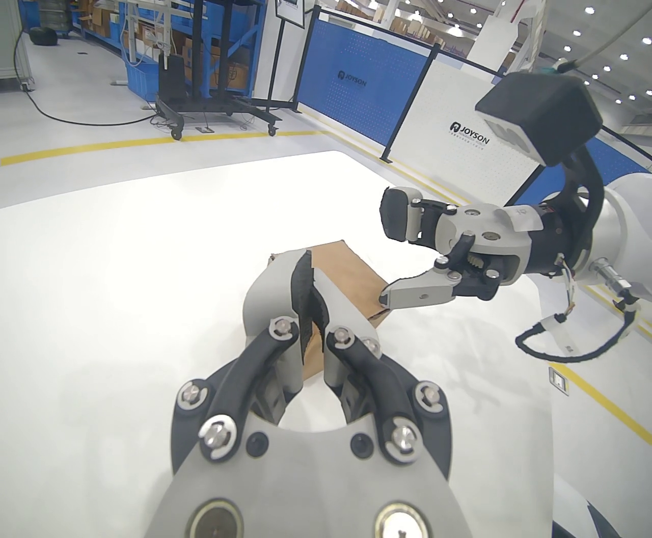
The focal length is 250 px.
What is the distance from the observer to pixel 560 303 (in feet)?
6.118

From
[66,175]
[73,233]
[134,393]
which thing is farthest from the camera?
[66,175]

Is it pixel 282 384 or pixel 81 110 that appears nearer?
pixel 282 384

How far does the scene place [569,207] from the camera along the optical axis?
16.2cm

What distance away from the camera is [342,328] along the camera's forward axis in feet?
0.287

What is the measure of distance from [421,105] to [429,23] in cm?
244.3

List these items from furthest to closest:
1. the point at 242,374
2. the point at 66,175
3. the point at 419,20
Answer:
1. the point at 419,20
2. the point at 66,175
3. the point at 242,374

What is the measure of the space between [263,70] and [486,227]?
11.450 ft

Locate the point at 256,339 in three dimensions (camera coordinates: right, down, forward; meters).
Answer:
(-0.018, 0.022, 0.081)

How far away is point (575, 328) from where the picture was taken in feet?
0.539

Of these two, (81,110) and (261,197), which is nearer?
(261,197)

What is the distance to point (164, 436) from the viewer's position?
152 mm

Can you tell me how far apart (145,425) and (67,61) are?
4.320 metres

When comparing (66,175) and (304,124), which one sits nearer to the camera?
(66,175)

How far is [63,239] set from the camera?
222mm

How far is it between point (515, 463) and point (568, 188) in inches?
10.09

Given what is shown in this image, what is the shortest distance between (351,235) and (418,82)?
3026 millimetres

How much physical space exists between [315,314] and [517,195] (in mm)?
3189

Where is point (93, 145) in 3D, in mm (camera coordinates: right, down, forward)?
(-1348, -789, 1407)

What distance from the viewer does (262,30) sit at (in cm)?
237.4

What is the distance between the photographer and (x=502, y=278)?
0.519 feet

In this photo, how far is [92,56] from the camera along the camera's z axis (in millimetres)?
2727

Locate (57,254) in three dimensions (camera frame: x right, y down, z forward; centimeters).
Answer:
(-23.3, -1.8, 20.9)
